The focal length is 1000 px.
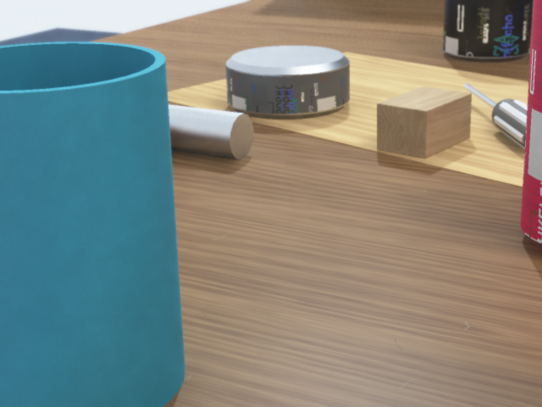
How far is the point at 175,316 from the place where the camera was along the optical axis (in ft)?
1.073

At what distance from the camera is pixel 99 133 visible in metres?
0.282

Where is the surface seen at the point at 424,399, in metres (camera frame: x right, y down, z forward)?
(0.050, 0.064, 0.323)

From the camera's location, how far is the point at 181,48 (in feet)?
3.011

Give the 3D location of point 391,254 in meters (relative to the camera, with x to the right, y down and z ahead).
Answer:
(0.053, 0.023, 0.440)

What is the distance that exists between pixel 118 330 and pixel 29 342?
0.085 ft

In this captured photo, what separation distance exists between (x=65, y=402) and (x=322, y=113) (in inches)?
15.48

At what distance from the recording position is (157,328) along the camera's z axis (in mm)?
315

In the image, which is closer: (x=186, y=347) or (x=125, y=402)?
(x=125, y=402)

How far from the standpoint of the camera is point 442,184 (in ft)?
1.738

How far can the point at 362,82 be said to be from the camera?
30.05 inches

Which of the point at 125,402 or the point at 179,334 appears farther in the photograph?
the point at 179,334

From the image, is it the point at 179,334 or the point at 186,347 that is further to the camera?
the point at 186,347

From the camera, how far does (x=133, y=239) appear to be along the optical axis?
299 millimetres

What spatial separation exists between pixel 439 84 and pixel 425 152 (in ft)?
0.642

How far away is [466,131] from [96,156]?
1.187ft

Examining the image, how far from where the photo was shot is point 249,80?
2.164ft
